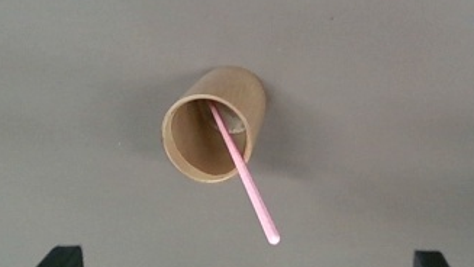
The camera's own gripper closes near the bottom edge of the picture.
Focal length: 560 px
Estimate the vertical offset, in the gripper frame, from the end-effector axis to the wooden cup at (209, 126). 5.9 cm down
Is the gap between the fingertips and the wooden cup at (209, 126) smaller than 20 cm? nope
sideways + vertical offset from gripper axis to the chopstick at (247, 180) 2.3 cm left and 7.7 cm down
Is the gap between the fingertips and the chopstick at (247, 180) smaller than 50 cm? yep
